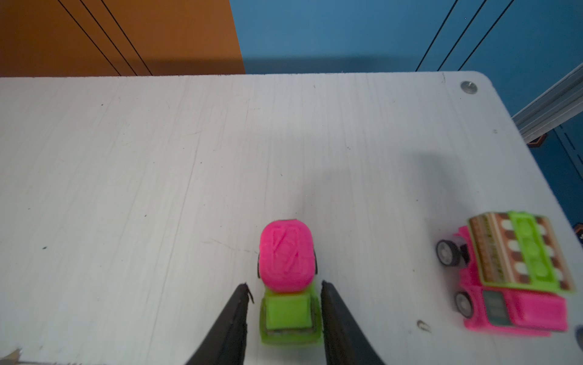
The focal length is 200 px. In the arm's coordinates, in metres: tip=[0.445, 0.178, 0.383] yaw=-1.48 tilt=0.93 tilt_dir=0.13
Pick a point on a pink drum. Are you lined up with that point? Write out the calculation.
Pink drum: at (287, 262)
Going straight down, the gripper lands at: (282, 293)
Gap right in the picture ≈ 0.003 m
Gap up in the picture ≈ 0.012 m
Picture right, in the arm's axes = (cos(yaw), sin(yaw)) = (cos(-1.48), sin(-1.48)) = (0.091, -0.996)
Picture up, in the arm's axes = (-sin(yaw), cos(yaw)) = (0.996, 0.091)
Move = gap right × picture right + gap up × picture up = 0.003 × (0.091, -0.996) + 0.012 × (0.996, 0.091) = (0.012, -0.002) m
New position = tip + move = (0.445, 0.178) + (0.012, -0.002) = (0.457, 0.176) m
Distance to move = √(0.012² + (-0.002)²) = 0.012 m
Lined up (within 0.02 m)? 0.012 < 0.02, so yes
